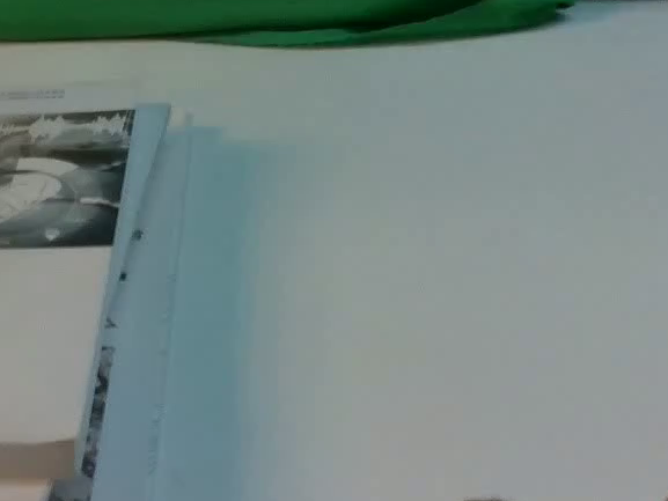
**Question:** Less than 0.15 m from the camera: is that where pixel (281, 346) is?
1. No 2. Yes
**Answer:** 1. No

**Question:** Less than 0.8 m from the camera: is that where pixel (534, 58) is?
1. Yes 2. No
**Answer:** 1. Yes

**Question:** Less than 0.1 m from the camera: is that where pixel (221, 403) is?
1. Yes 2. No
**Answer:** 2. No

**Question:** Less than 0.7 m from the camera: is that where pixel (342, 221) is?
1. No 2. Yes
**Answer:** 2. Yes

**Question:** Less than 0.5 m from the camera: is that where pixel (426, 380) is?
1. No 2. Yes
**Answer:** 2. Yes

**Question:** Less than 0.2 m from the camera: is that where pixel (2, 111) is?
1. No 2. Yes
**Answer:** 1. No

